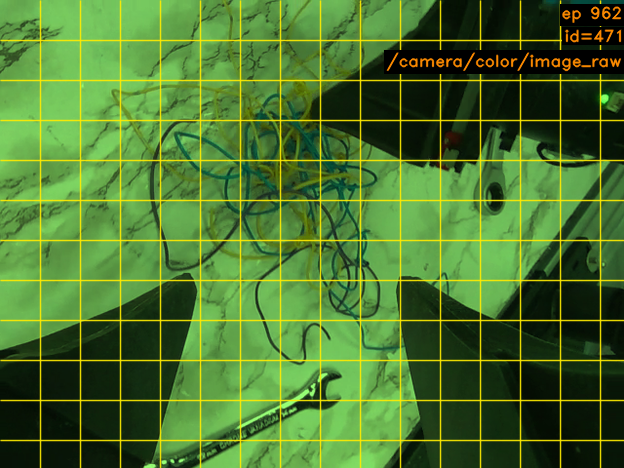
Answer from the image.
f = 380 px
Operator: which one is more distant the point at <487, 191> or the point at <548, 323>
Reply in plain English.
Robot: That would be the point at <548, 323>.
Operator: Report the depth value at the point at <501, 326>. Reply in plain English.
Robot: Its depth is about 9.5 cm.
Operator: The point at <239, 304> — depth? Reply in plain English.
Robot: 25.0 cm or so.
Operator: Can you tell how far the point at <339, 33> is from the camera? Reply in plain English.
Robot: 28.6 cm, roughly.
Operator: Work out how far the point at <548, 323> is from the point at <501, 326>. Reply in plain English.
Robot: I'd say 40.3 cm.
